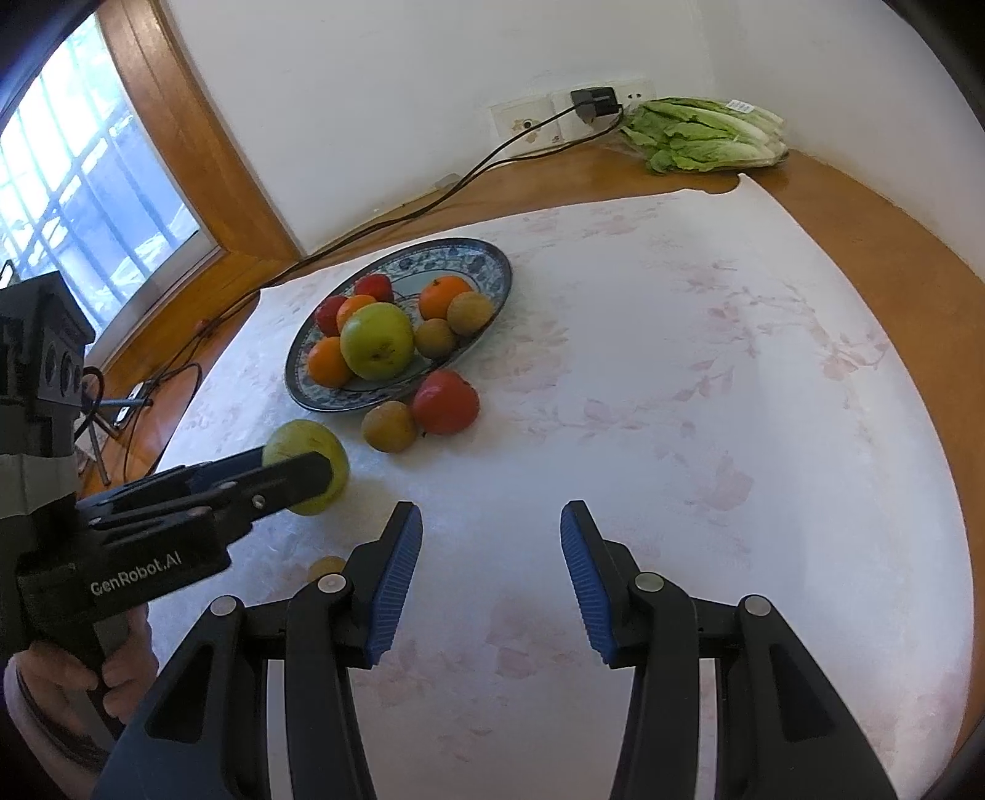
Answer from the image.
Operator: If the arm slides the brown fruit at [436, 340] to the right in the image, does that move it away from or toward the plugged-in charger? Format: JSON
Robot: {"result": "toward"}
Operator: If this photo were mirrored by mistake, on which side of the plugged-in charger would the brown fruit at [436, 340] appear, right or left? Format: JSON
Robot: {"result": "right"}
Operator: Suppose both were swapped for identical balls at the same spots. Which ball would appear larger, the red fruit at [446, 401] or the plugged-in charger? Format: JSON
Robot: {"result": "the red fruit"}
